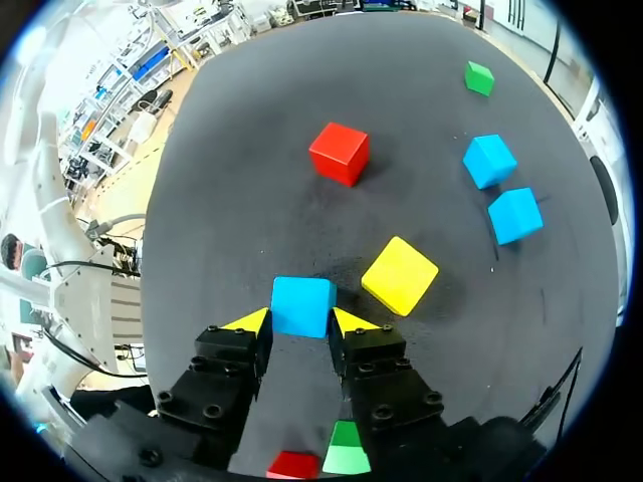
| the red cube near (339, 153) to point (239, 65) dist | 12.5 in. |
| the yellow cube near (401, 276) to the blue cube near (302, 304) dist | 2.0 in. |
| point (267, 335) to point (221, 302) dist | 2.8 in. |
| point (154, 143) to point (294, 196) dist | 99.0 in. |
